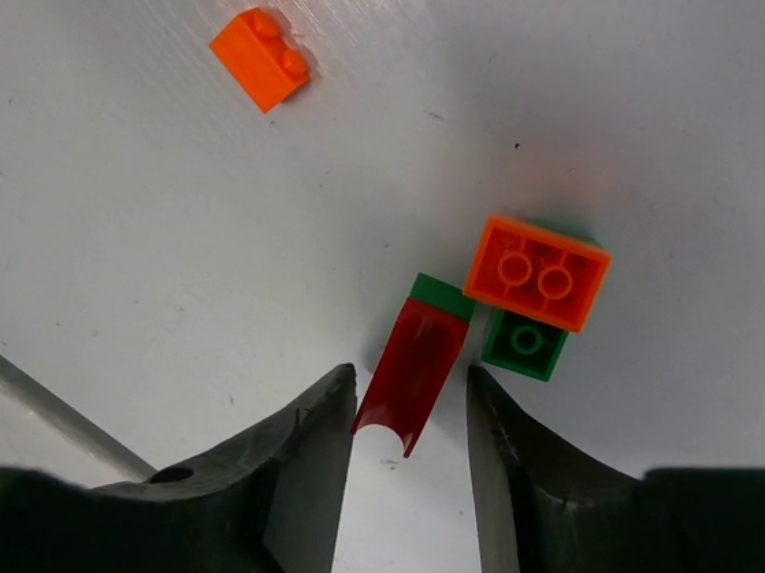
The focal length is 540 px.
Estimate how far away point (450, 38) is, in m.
0.098
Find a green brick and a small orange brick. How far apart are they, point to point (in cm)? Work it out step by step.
Green brick: at (524, 346), depth ≈ 11.7 cm
Small orange brick: at (260, 56), depth ≈ 10.2 cm
Offset across the image ≈ 7.7 cm
Depth offset = 11.7 - 10.2 = 1.5 cm
Straight-line distance = sqrt(offset across the image^2 + depth offset^2) = sqrt(7.7^2 + 1.5^2) = 7.8 cm
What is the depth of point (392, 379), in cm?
12.8
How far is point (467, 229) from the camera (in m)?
0.121
